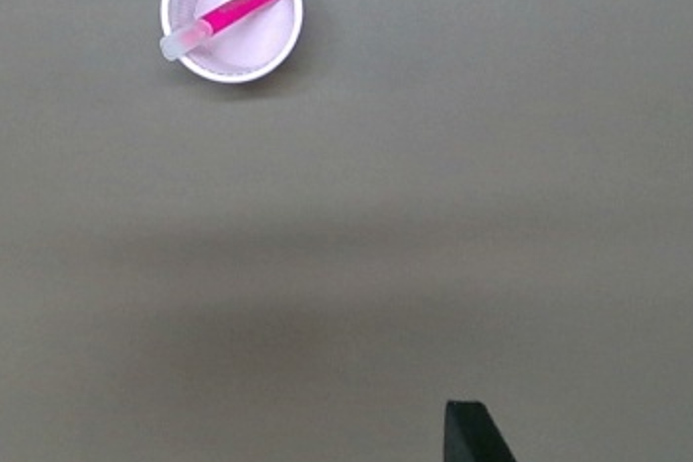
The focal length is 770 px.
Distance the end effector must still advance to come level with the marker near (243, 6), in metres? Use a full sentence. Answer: The approach-axis offset between the TCP and the marker near (243, 6) is 0.369 metres.
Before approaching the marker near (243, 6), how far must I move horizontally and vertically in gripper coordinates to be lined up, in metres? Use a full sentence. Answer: The in-plane displacement from the gripper axis to the marker near (243, 6) amounts to 0.009 metres left and 0.113 metres up.
